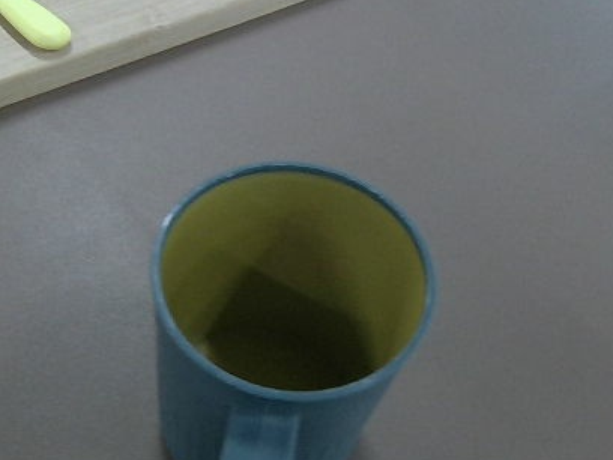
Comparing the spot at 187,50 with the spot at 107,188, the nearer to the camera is the spot at 107,188.
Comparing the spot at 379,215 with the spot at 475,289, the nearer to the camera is the spot at 379,215.
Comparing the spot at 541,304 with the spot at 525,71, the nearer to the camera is the spot at 541,304.
